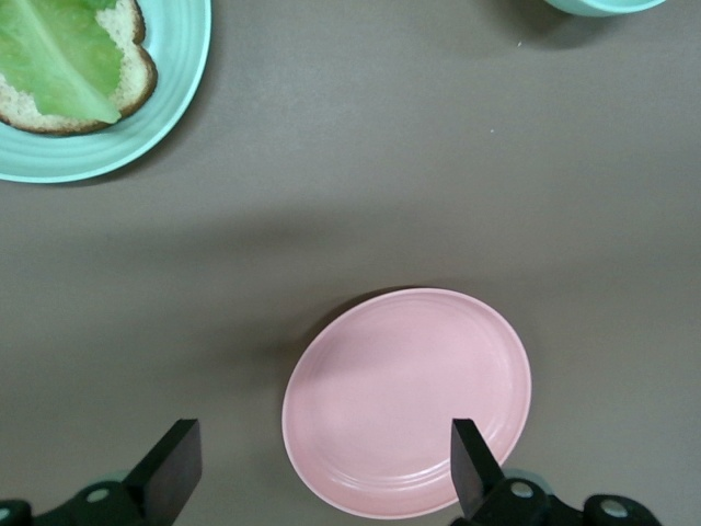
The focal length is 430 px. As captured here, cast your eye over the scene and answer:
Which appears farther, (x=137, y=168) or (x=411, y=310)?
(x=411, y=310)

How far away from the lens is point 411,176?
306mm

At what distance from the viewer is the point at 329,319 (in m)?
0.32

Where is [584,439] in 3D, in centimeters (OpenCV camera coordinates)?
(21.7, 16.2, 39.7)

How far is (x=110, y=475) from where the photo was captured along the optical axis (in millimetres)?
319

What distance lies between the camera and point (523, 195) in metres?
0.33

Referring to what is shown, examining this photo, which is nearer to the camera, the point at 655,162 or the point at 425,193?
the point at 425,193

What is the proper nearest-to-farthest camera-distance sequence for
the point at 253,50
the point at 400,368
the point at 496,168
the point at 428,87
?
the point at 253,50
the point at 428,87
the point at 496,168
the point at 400,368

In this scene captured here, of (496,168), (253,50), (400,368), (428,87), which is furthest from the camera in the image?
(400,368)

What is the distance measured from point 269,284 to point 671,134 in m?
0.34

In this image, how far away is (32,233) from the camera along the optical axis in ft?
0.88

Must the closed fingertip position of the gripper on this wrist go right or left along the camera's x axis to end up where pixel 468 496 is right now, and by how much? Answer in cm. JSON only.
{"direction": "right", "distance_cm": 4.4}

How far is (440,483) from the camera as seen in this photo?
1.185 feet

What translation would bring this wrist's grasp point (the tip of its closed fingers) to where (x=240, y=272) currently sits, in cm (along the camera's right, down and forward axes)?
(-7.0, -5.9, 13.6)

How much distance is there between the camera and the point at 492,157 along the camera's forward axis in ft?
1.03

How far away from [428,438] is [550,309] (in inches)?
5.91

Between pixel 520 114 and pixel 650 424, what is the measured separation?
32.6cm

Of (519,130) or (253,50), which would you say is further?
(519,130)

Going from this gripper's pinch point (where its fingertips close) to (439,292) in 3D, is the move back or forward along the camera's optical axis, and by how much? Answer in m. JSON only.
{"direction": "forward", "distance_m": 0.143}

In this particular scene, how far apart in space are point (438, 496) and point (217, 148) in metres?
0.33

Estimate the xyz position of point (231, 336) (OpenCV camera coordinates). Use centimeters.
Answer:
(-9.0, 5.1, 31.0)

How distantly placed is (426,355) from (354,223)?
0.12 meters

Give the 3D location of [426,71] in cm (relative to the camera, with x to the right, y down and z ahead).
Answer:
(5.0, -13.5, 29.1)

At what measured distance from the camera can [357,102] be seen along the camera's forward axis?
0.29 meters

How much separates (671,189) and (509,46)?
0.609 feet

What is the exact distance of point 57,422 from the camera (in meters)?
0.30

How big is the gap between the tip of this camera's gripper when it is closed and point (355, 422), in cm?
19.0
